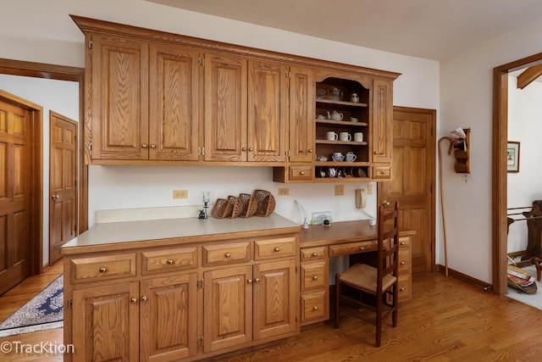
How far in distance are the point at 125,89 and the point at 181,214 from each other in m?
1.10

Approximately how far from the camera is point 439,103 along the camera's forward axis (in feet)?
11.9

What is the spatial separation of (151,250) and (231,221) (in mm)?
708

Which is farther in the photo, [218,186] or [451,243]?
[451,243]

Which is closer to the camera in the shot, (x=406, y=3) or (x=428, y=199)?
(x=406, y=3)

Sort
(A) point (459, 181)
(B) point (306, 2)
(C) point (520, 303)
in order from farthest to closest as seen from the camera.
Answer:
(A) point (459, 181), (C) point (520, 303), (B) point (306, 2)

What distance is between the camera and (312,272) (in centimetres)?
224

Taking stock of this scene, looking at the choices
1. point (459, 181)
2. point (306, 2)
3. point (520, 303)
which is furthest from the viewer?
point (459, 181)

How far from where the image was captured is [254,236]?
79.0 inches

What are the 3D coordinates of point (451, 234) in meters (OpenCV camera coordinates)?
(2.33, 0.69, 3.53)

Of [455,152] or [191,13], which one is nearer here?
[191,13]

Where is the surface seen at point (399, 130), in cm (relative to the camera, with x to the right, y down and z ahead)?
(160, -63, 341)

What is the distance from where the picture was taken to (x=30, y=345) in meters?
2.10

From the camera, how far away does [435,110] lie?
11.8 feet

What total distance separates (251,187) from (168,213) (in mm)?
795

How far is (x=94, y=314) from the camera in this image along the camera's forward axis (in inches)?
65.7

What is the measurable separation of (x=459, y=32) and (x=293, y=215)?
8.55ft

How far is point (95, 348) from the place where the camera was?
1682 mm

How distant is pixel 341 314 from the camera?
2.61 meters

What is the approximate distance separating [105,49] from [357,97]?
2.28 metres

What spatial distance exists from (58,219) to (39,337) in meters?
2.24

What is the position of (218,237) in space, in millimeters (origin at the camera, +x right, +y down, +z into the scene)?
(-362, 395, 1904)

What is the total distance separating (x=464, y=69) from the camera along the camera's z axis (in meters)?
3.33
